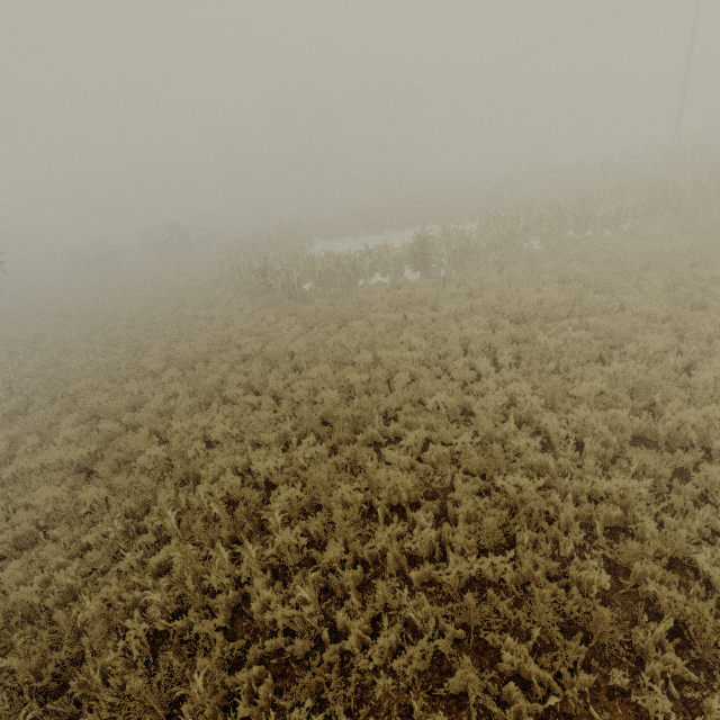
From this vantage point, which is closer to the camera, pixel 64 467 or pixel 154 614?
pixel 154 614

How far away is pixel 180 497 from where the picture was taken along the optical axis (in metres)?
6.28

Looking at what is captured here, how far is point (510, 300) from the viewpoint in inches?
462

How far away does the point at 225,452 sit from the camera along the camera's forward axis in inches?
297

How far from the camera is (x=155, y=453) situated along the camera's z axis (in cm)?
786

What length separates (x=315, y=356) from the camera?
1034cm

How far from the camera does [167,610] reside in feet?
16.7

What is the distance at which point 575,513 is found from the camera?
4.93 meters

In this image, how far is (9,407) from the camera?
11734 millimetres

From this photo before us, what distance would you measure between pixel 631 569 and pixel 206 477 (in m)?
7.00

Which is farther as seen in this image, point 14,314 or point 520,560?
point 14,314

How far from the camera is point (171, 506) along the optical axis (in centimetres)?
614

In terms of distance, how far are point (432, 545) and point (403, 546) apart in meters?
0.52

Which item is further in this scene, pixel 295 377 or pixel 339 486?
pixel 295 377

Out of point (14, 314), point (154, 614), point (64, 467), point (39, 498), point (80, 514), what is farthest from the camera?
point (14, 314)

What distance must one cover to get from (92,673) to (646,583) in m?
6.50

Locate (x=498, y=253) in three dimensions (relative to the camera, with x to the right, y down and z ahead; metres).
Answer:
(6.15, -4.71, 15.95)

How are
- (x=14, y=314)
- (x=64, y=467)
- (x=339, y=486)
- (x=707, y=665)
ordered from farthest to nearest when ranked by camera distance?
(x=14, y=314) > (x=64, y=467) > (x=339, y=486) > (x=707, y=665)

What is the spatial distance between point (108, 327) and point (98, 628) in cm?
1818

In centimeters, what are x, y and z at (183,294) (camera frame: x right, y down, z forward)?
(-1055, -394, 2156)
